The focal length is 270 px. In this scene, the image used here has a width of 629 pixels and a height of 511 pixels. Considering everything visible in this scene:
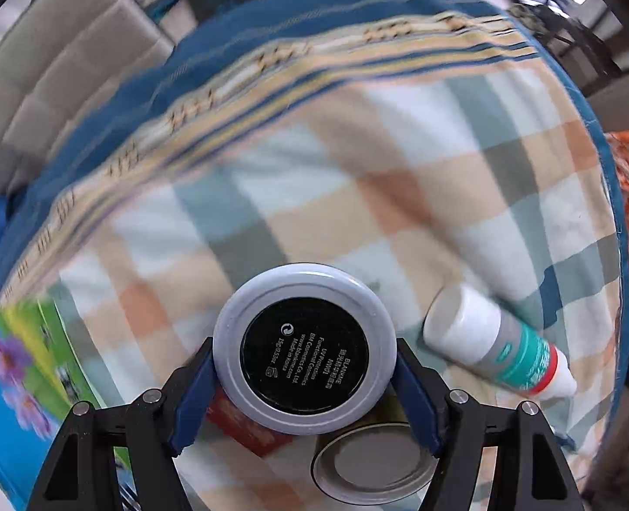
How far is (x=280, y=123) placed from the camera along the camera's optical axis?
0.115 m

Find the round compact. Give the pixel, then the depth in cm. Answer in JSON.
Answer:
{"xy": [304, 357], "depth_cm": 9.6}

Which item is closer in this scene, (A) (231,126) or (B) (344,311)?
(B) (344,311)

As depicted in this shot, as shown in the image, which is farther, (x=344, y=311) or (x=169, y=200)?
(x=169, y=200)

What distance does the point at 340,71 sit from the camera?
10.3 cm

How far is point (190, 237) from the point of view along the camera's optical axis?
4.95 inches

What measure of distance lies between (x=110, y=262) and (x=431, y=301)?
0.599ft

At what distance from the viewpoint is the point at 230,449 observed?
0.130m

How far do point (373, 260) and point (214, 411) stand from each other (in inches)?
4.74

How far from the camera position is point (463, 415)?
5.8 cm

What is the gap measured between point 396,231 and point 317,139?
56mm

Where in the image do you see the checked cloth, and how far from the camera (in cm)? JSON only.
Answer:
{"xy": [394, 193], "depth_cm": 11.8}

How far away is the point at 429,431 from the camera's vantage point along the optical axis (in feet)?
0.200

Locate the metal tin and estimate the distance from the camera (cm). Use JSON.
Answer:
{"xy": [372, 459], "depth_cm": 10.8}

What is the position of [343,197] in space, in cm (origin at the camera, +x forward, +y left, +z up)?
(12.2, -1.3, 2.7)

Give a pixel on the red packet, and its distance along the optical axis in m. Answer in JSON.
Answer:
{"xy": [246, 428], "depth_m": 0.125}

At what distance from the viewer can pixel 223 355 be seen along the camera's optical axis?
9.6 cm

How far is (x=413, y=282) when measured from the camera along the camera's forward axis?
0.399ft

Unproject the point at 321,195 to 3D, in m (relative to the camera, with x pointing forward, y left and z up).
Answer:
(0.122, -0.003, 0.028)

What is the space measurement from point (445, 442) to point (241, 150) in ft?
0.463

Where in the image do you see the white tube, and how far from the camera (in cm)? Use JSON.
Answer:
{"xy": [498, 346], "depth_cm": 9.7}
